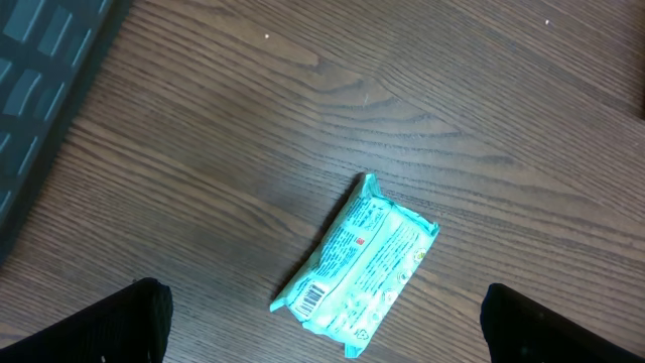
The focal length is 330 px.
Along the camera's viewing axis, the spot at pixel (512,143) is 28 cm out.
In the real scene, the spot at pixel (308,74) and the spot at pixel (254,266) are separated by 16 cm, point to point.
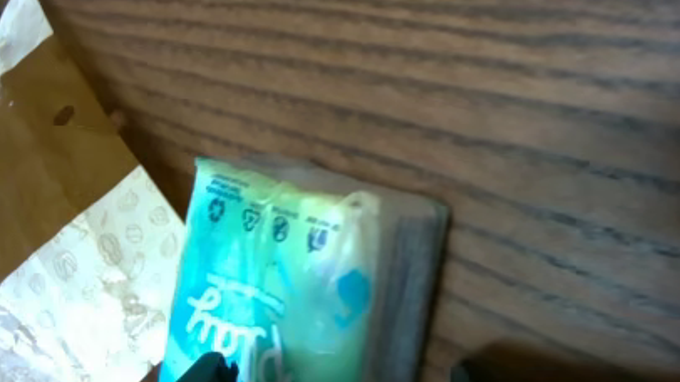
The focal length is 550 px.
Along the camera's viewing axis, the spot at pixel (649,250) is 9 cm out.
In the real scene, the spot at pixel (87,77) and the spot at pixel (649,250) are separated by 18 cm, point to point.
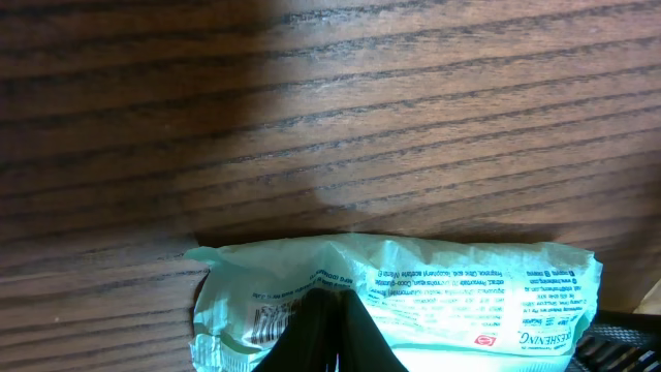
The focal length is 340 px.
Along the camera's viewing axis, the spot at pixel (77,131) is 7 cm out.
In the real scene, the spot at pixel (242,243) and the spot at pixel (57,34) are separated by 6 cm, point to point.
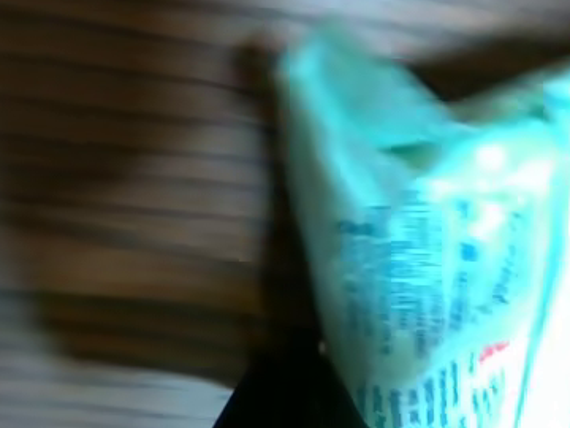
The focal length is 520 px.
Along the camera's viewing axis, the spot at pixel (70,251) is 8 cm out.
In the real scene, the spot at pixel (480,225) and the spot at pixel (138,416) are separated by 7 cm, point to point.
